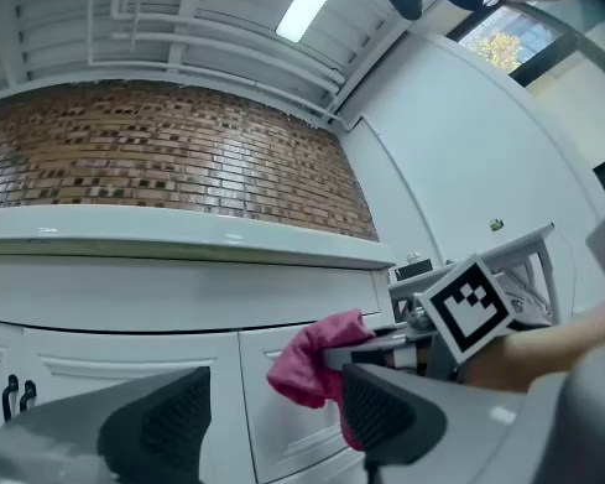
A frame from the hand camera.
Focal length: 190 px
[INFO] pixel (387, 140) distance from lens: 1.41 meters
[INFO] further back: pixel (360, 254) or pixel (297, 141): pixel (297, 141)
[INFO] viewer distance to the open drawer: not in the image
